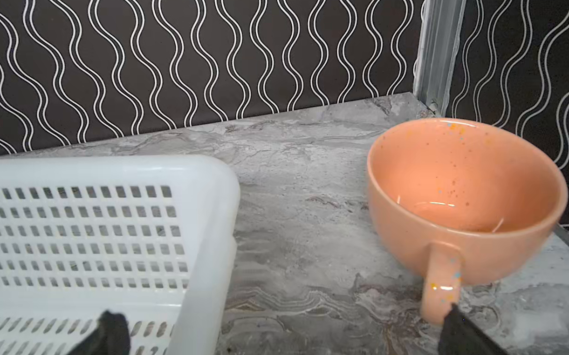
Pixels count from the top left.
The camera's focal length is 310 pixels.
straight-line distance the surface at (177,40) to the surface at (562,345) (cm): 47.6
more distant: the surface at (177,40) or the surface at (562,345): surface at (177,40)
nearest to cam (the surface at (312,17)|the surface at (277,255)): surface at (277,255)
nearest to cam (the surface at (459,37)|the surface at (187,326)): surface at (187,326)
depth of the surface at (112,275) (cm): 23.2
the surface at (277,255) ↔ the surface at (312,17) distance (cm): 31.7
